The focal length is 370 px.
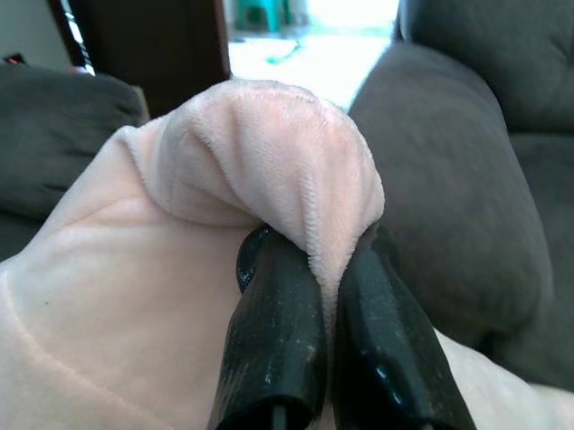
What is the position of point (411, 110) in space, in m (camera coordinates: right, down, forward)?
(0.162, -0.136, 0.473)

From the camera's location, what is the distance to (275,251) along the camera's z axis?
0.070 m

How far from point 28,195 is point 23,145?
0.235ft

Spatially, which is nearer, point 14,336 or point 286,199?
point 286,199

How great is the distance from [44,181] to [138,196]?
1.580 ft

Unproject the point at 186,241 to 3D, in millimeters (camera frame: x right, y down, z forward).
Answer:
(-31, 8, 113)

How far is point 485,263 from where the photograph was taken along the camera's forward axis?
0.335 meters

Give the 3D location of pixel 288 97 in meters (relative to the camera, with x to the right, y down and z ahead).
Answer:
(0.000, -0.025, 0.078)

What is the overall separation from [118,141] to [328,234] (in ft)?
0.321

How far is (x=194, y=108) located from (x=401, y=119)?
0.416 m

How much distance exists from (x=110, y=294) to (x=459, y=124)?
46.4 centimetres

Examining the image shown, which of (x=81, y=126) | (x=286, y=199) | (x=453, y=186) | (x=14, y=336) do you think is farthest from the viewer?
(x=81, y=126)

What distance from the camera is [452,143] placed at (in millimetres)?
418

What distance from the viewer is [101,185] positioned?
121 mm

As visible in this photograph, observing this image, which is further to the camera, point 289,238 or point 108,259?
point 108,259

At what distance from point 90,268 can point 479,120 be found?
522 mm

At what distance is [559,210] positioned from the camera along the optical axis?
507 millimetres

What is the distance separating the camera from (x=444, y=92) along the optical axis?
0.539 m

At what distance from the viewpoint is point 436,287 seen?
34.6 cm

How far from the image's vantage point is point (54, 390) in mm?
100

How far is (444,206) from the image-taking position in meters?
0.345

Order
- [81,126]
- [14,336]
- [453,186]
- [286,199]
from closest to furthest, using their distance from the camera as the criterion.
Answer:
1. [286,199]
2. [14,336]
3. [453,186]
4. [81,126]

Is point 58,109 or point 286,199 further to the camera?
point 58,109
